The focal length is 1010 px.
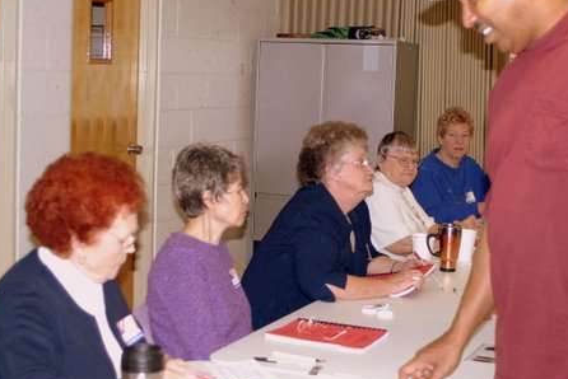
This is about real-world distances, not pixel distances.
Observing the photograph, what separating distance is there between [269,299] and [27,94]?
1.97 metres

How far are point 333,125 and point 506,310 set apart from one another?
2.09 meters

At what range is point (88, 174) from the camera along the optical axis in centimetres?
227

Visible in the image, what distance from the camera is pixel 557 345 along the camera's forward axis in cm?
176

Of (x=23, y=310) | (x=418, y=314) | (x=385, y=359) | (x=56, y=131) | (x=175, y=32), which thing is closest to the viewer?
(x=23, y=310)

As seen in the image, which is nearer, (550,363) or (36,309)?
(550,363)

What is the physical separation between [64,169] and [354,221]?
198cm

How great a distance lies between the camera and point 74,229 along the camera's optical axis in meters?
2.24

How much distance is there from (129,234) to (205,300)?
1.85ft

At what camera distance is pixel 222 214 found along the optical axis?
3013 millimetres

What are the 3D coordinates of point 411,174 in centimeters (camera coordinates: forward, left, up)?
(486, -61, 7)

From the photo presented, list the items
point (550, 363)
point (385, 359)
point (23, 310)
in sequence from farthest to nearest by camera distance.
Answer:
point (385, 359) > point (23, 310) > point (550, 363)

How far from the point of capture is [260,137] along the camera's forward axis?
7.03 meters

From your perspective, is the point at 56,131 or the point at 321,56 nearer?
the point at 56,131

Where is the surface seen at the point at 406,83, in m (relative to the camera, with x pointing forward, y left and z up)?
(6.95, -0.84, 0.73)

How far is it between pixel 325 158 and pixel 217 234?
0.84 meters

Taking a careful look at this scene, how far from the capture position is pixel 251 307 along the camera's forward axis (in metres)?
3.50

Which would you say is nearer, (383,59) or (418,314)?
(418,314)

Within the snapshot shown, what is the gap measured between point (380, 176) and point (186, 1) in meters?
2.03

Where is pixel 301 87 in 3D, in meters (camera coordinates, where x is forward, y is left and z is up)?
(6.87, -0.12, 0.70)

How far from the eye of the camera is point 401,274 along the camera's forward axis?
349cm

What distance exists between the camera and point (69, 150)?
5.20 meters

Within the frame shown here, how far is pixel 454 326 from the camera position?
2.15m
